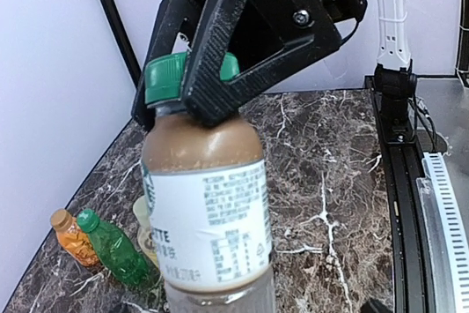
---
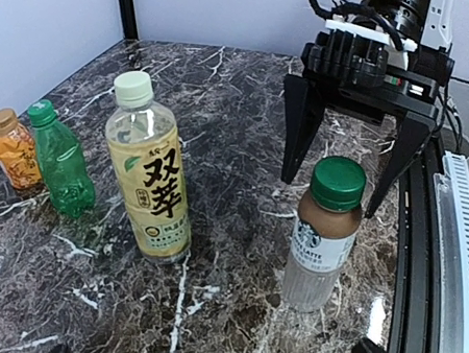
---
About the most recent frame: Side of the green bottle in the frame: left.
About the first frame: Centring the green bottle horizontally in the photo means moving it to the right.
